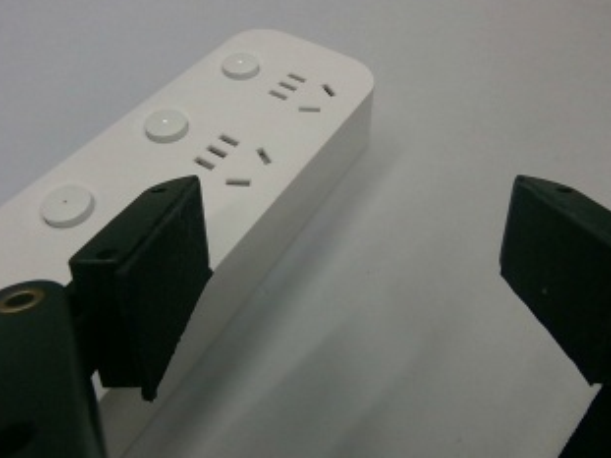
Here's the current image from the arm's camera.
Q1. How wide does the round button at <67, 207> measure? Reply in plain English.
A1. A gripper closing on the round button at <67, 207> needs an opening of about 0.6 inches.

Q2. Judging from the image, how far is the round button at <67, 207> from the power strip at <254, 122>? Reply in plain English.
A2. The Euclidean distance from the round button at <67, 207> to the power strip at <254, 122> measures 2.5 inches.

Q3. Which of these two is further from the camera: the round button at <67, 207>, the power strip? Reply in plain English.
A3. Measured from the camera, the farther of the round button at <67, 207> and the power strip is the power strip.

